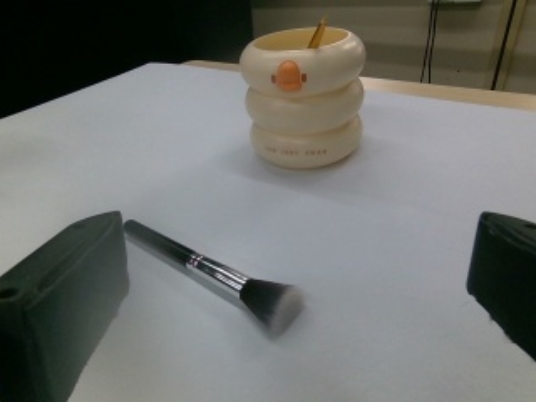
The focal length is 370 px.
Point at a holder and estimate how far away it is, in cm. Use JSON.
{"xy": [304, 96], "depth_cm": 27.4}
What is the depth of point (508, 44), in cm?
122.8
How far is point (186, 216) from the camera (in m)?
0.280
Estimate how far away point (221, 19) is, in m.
1.248
